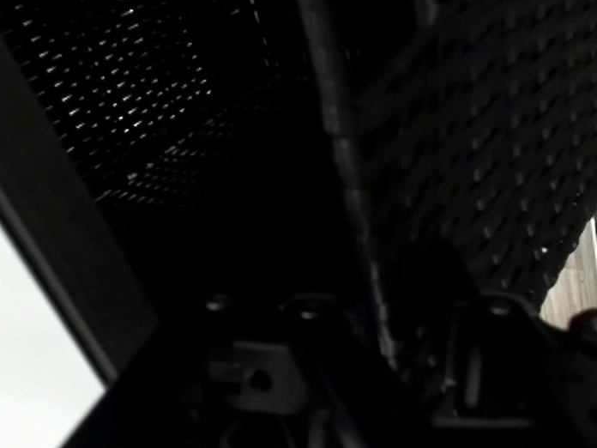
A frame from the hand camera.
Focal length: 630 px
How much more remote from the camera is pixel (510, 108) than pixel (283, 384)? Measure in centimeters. 7.6
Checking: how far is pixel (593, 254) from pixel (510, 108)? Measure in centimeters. 153.0
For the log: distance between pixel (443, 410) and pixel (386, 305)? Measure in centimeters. 3.8
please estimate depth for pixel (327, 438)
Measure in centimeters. 10.1
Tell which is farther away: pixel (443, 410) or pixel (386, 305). pixel (386, 305)
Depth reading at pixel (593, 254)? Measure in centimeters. 156.2
